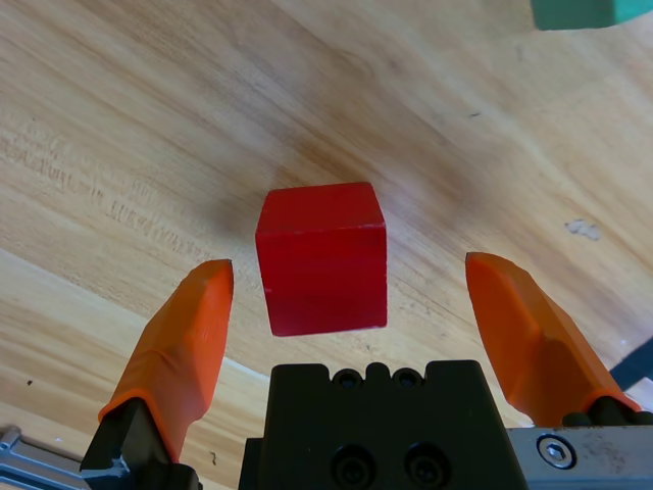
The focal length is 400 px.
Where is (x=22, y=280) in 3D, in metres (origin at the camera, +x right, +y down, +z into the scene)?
(-0.131, 0.014, 0.172)

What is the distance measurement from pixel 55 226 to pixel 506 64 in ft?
0.597

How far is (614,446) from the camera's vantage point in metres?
0.068

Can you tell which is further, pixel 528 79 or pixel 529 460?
pixel 528 79

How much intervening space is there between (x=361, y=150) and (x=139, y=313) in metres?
0.123

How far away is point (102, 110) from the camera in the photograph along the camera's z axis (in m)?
0.141

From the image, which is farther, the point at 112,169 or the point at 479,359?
the point at 479,359

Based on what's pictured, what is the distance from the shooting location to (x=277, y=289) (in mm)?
128

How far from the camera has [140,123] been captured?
5.66 inches

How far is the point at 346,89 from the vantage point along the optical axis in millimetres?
140

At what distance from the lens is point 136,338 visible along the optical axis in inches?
7.42

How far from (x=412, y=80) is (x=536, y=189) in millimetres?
67

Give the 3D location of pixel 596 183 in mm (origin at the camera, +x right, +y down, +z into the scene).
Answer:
(108, -26, 158)

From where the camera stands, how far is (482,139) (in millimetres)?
149

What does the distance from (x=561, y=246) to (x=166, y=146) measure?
0.166 m

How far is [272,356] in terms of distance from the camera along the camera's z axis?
0.196 m

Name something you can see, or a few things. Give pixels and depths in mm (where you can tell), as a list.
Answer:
- red cube (321,255): 123 mm
- green cube (576,11)

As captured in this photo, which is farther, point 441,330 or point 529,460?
point 441,330
